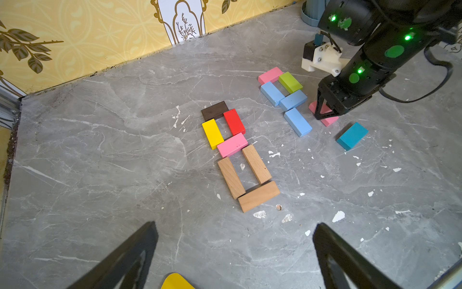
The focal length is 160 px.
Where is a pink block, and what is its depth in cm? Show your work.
Position in the image: (269, 74)
Edge pixels: (259, 83), (281, 71)
Span in the image = √((281 − 259)² + (83 − 71)²) = 25 px
Real span ≈ 6.5 cm
Distance from the camera = focal length × real span ÷ span in the image = 160 × 6.5 ÷ 25 = 41.6 cm
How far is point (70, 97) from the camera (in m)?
0.430
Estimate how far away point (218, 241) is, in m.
0.275
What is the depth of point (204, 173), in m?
0.326
